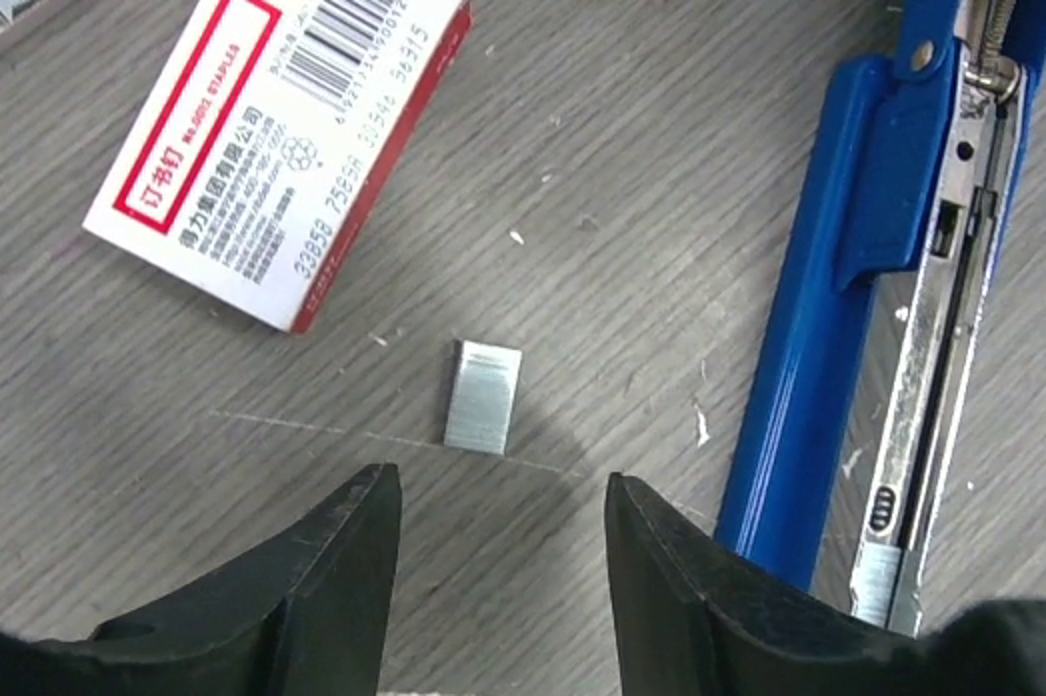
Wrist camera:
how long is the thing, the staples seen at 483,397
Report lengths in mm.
21

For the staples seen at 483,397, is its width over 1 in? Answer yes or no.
no

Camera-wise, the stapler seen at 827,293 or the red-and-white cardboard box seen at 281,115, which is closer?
red-and-white cardboard box

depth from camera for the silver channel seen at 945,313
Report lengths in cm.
15.0

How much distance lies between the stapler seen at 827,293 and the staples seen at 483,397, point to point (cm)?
7.6

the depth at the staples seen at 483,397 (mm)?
161

